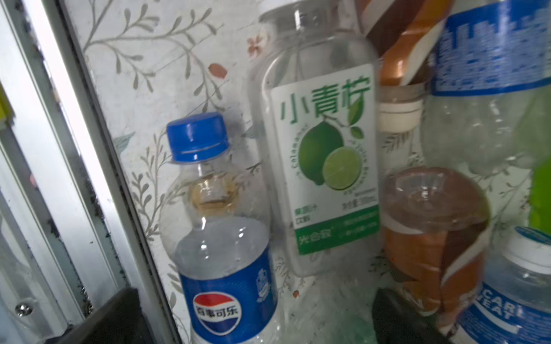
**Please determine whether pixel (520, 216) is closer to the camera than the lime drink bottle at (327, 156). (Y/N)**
N

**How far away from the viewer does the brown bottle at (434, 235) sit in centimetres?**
Roughly 14.9 centimeters

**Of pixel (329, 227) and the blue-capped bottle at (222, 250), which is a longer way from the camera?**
Pixel (329, 227)

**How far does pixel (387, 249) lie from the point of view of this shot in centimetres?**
Roughly 18.0 centimeters

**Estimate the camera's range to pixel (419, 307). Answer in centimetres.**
Roughly 18.6 centimeters

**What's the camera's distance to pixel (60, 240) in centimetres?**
Roughly 16.4 centimeters

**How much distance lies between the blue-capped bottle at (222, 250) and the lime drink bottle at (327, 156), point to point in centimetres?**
Roughly 7.0 centimeters

